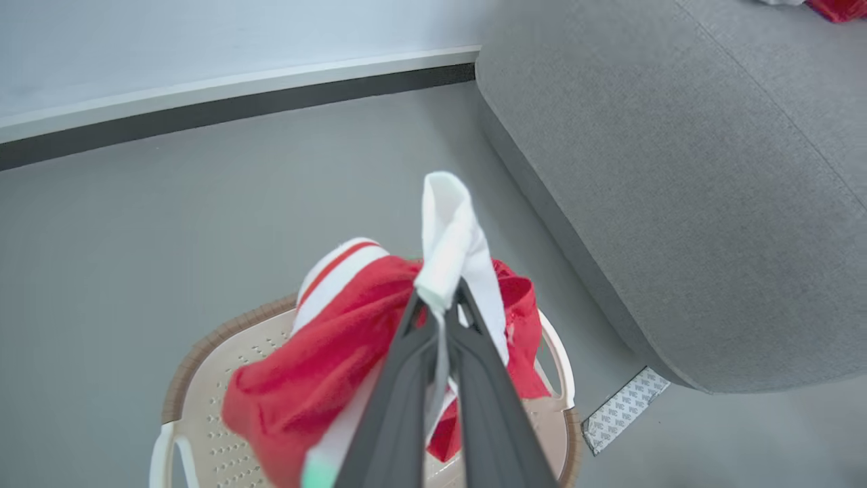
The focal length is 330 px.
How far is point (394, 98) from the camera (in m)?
0.599
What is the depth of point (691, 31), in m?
0.274
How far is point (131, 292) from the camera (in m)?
0.361
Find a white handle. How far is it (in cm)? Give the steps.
Position in the image: (564, 400)
Edge pixels: (552, 327), (567, 409)
Size in the image = sqrt((567 - 552)^2 + (409 - 327)^2) = 83 px
True size: about 7.0 cm
Depth = focal length * true size / size in the image = 330 * 7.0 / 83 = 27.8 cm
